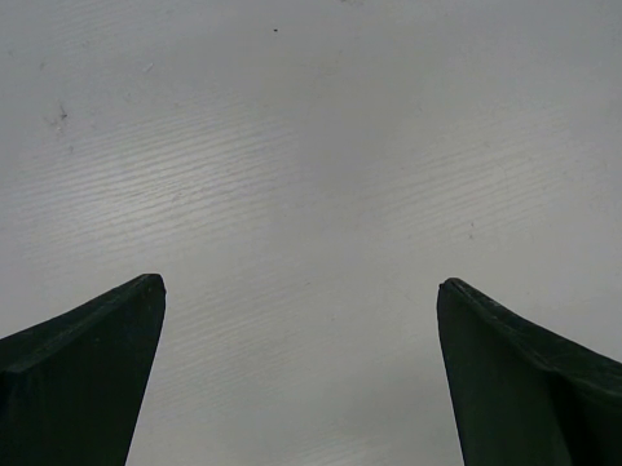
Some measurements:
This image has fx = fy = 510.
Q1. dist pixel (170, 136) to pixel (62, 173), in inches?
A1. approximately 2.7 in

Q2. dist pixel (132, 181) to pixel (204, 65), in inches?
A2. approximately 3.4 in

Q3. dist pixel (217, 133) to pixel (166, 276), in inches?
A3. approximately 3.7 in

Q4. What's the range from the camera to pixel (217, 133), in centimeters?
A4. approximately 31.3 cm

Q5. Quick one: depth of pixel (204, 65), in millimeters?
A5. approximately 316 mm

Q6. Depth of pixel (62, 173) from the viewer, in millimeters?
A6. approximately 305 mm

